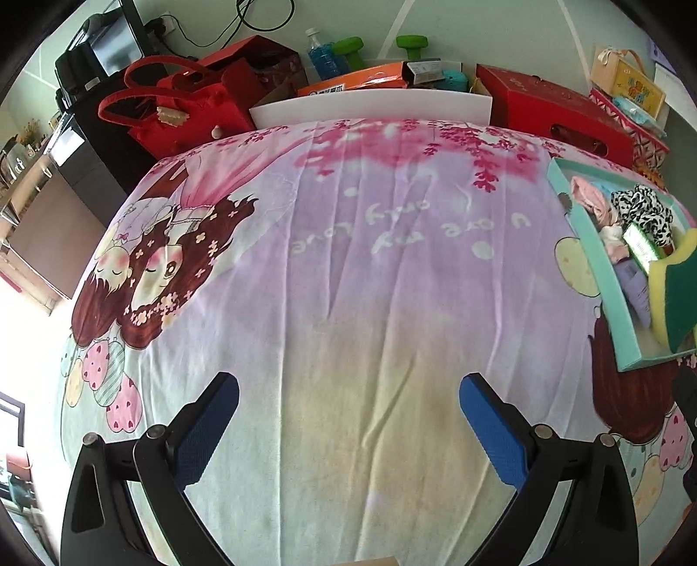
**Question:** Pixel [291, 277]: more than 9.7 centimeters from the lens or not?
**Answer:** yes

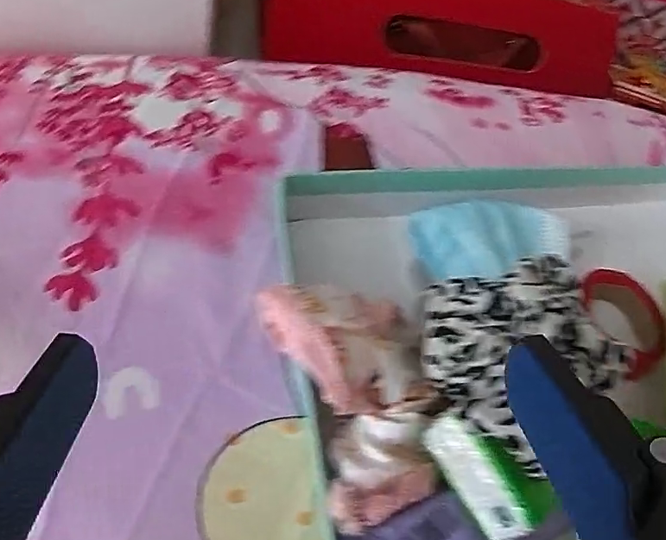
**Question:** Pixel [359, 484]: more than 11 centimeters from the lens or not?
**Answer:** yes

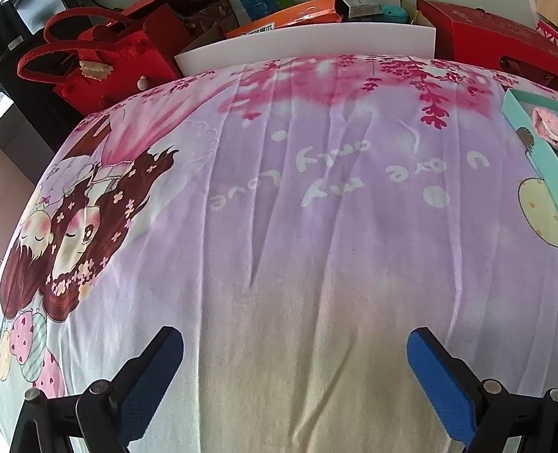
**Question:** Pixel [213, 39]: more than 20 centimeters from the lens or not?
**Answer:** yes

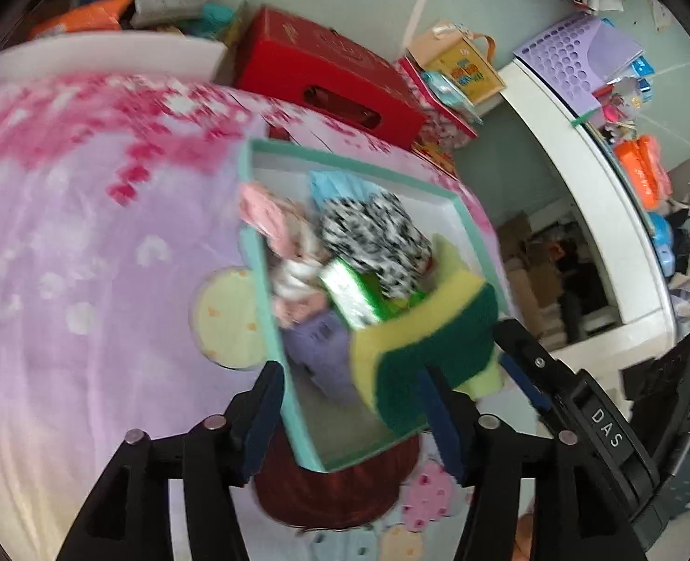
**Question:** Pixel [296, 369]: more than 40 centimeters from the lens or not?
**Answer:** no

